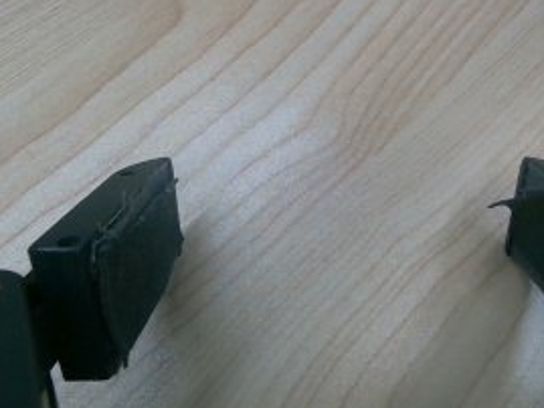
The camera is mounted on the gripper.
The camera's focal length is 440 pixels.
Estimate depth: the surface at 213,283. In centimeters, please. 11 centimeters
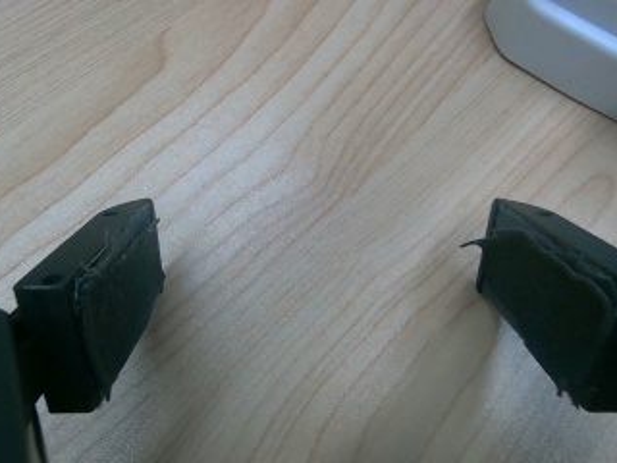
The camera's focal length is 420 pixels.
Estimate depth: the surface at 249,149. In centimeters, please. 12 centimeters
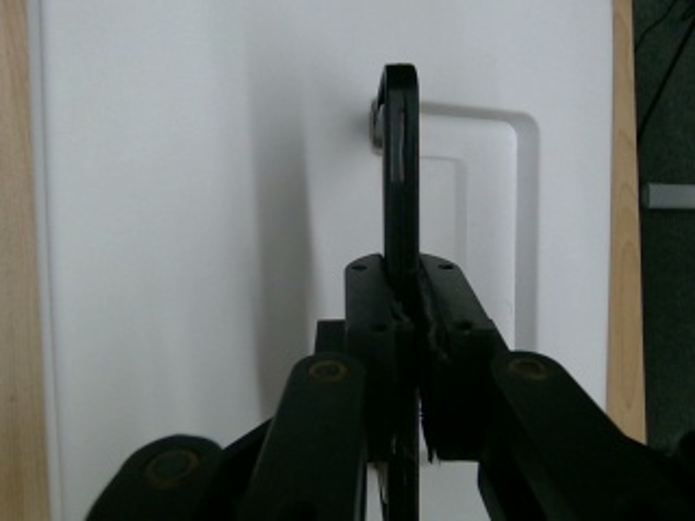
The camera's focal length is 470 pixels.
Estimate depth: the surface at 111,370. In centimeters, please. 26 centimeters
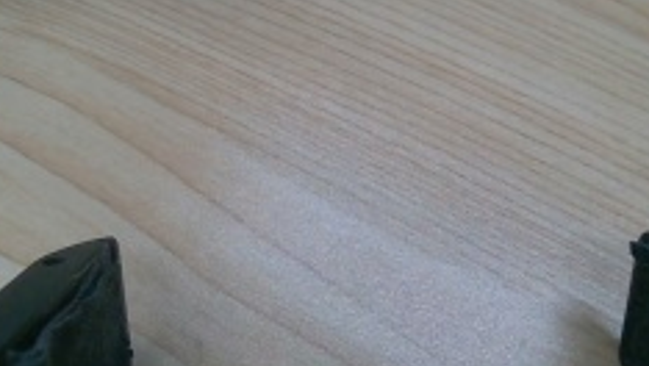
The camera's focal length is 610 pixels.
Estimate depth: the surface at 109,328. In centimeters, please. 8 centimeters
